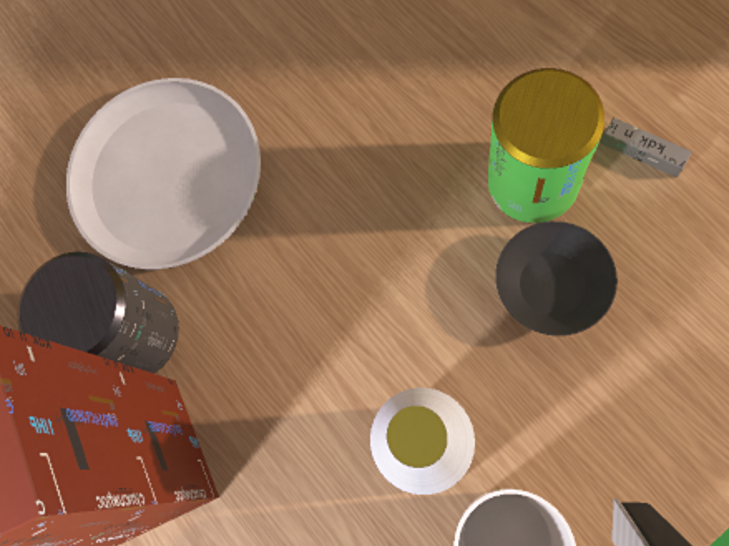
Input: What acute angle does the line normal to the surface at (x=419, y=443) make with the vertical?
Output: 0°
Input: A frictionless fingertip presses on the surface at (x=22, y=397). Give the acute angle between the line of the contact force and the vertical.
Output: 90°
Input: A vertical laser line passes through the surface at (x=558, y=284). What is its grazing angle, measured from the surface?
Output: 90°
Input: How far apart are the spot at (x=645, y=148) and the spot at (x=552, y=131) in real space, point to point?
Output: 0.130 m
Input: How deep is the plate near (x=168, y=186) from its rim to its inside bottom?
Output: 0.013 m
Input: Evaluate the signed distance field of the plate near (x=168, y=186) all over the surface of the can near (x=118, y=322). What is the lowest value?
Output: 0.011 m
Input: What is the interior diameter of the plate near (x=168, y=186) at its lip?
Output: 0.153 m
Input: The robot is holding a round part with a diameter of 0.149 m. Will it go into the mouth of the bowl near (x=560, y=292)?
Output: No
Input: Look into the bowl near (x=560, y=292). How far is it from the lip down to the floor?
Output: 0.021 m
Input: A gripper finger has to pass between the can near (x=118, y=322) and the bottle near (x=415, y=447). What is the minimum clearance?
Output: 0.172 m
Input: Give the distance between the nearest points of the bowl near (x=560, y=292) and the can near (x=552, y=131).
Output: 0.006 m
